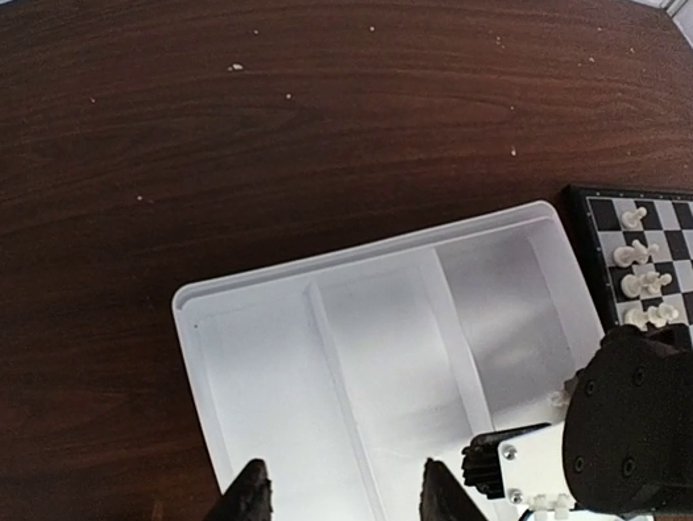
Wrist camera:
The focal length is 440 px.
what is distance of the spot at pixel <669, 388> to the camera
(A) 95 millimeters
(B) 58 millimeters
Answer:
(A)
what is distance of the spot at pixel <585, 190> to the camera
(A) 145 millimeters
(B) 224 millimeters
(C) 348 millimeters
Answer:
(C)
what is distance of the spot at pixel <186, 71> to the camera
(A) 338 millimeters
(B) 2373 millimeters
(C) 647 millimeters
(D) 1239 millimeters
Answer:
(A)
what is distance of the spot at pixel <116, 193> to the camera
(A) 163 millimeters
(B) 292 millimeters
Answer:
(B)
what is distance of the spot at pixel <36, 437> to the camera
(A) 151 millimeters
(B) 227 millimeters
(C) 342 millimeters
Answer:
(B)
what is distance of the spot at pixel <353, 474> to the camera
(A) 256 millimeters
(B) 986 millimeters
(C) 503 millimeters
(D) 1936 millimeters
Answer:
(A)
